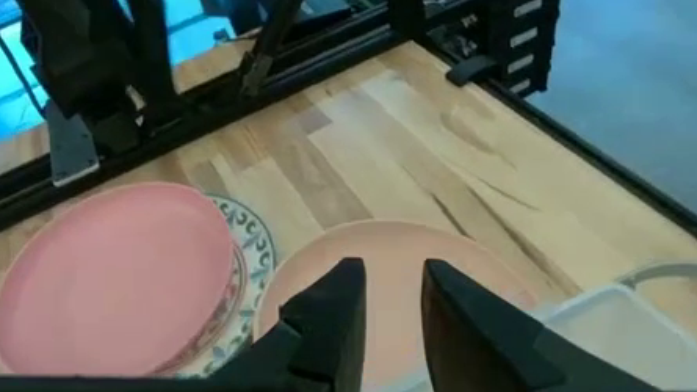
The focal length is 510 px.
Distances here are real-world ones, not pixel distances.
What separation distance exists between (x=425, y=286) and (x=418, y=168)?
1.284 ft

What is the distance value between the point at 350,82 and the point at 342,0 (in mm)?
162

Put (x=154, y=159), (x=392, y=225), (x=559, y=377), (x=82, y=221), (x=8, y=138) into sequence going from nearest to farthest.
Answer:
(x=559, y=377)
(x=392, y=225)
(x=82, y=221)
(x=154, y=159)
(x=8, y=138)

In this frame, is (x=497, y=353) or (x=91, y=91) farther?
(x=91, y=91)

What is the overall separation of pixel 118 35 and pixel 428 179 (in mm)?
345

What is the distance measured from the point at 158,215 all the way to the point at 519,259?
1.093ft

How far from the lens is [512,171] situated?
461 mm

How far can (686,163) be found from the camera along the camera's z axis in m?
1.31

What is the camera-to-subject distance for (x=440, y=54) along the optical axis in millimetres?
605

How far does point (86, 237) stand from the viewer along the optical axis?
0.48 metres

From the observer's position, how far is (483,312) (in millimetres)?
79

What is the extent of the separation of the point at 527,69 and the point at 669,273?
1.471ft

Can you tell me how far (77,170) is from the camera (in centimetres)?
54.6

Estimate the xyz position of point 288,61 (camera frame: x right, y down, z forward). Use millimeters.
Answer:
(-74, -165, 622)

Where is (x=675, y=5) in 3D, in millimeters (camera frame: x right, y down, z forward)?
(1124, -655, 1768)

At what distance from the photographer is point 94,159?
1.816 feet

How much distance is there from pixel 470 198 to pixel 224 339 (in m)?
0.24

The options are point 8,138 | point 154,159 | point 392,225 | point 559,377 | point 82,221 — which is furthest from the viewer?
point 8,138

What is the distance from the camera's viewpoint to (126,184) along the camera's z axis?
1.785 ft

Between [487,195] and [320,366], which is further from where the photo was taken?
[487,195]

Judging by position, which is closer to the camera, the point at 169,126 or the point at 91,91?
the point at 91,91

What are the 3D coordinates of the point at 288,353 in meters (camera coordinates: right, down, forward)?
(-0.008, 0.020, 0.065)

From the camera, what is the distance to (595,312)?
216 mm
